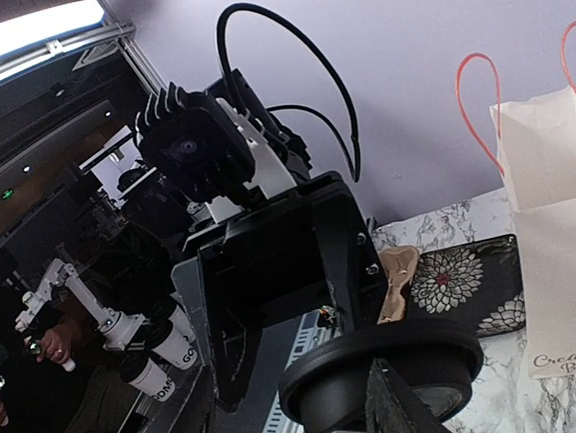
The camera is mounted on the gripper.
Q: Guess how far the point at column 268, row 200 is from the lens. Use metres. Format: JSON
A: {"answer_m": 0.191}
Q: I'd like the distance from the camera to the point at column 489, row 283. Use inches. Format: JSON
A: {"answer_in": 18.7}
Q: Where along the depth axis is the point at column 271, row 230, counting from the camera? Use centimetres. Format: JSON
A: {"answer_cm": 17.3}
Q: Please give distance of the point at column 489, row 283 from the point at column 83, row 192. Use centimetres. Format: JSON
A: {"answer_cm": 360.4}
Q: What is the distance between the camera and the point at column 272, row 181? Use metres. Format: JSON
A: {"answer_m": 0.188}
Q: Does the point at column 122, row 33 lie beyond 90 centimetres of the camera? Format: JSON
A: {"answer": false}
